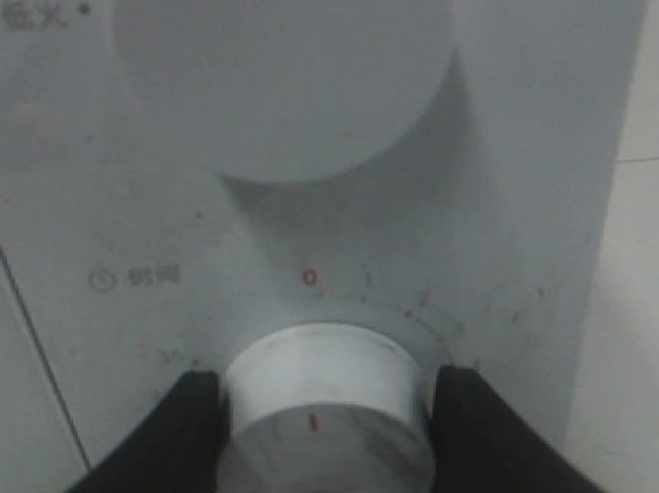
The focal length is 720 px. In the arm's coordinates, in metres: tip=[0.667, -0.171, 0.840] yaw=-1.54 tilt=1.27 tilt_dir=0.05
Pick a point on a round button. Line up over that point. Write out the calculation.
Round button: at (284, 43)
Spot straight below the gripper: (325, 421)
Error right in the image ≈ -0.001 m
Error up in the image ≈ -0.002 m
Image right, in the arm's axes = (cos(yaw), sin(yaw)) = (cos(-1.54), sin(-1.54)) = (0.031, -1.000)
Image up, in the arm's axes = (-sin(yaw), cos(yaw)) = (1.000, 0.031)
Move = error right × image right + error up × image up = -0.001 × (0.031, -1.000) + (-0.002) × (1.000, 0.031) = (-0.002, 0.001) m
New position = tip + move = (0.667, -0.171) + (-0.002, 0.001) = (0.665, -0.170) m
Length of the move = √((-0.002)² + 0.001²) = 0.002 m
Already lined up (within 0.02 m)? 0.002 < 0.02, so yes
